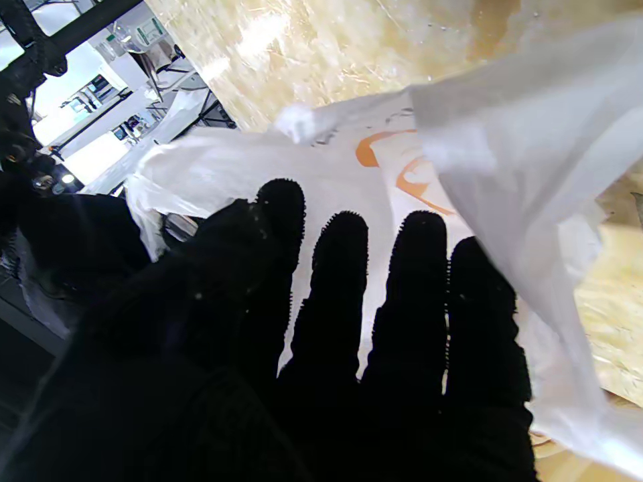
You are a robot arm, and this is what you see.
Which of the two, the surface at (347, 62) or the surface at (518, 452), is further from the camera?
The surface at (347, 62) is more distant.
Please report the distance between the lens and the surface at (404, 25).
Close to 26.6 cm.
How far apart are the surface at (518, 452) and the surface at (338, 92) in real space, point to point?
It's about 35.9 cm.
Verify: the surface at (617, 218) has smaller depth from the camera than the surface at (338, 92). Yes or no?
Yes
Check if the surface at (156, 395) is closer to camera than the surface at (471, 68). Yes or no?
Yes
Estimate the real-world distance between the surface at (404, 25) and the surface at (471, 68).
5.7 cm
